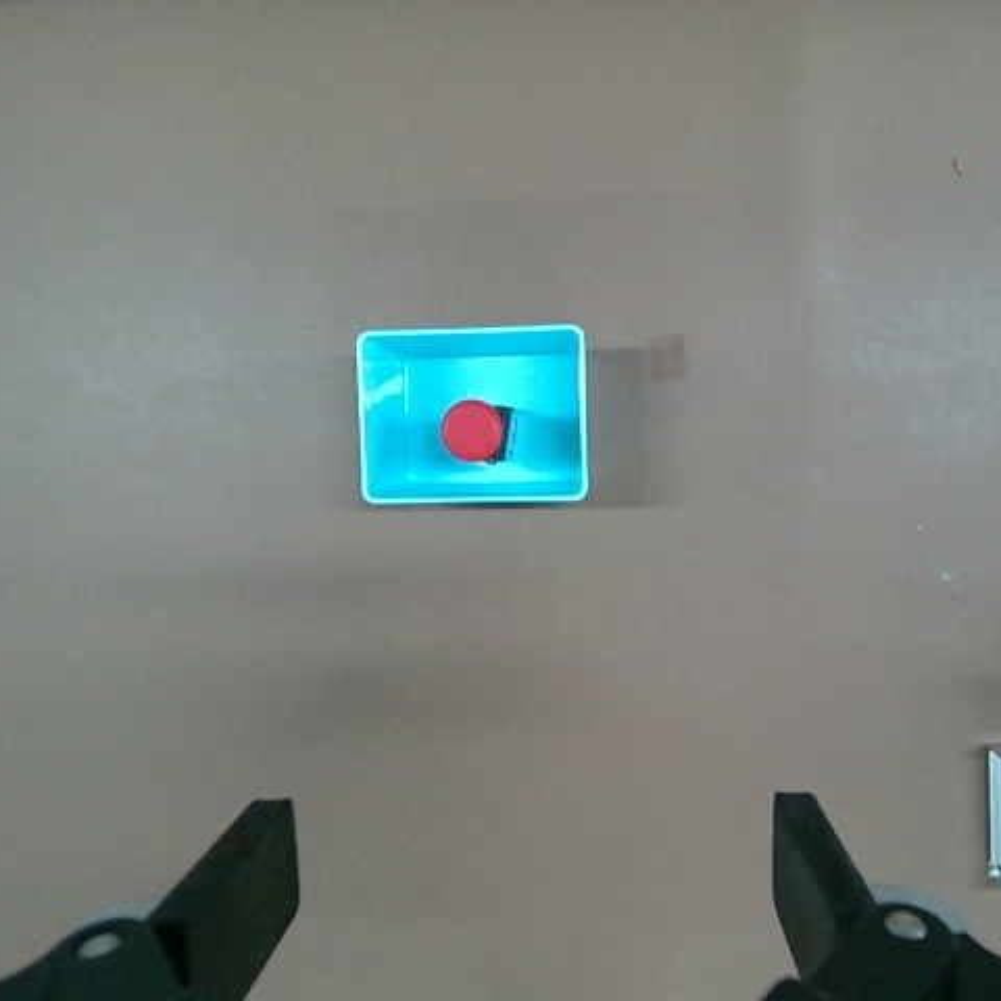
[INFO] the red button z-depth (millimetres): 496
[INFO] object width the red button (millimetres): 39
